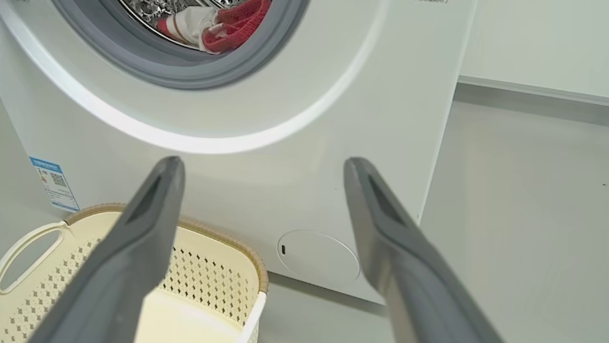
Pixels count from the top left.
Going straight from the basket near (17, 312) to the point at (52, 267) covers 2.4 in.
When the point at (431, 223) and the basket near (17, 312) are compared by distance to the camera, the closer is the basket near (17, 312).
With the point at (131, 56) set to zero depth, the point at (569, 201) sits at 12.3 in.
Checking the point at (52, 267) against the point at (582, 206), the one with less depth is the point at (52, 267).
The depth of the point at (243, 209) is 19.1 in.
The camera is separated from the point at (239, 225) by 19.9 in.
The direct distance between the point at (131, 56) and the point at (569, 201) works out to 28.5 in.
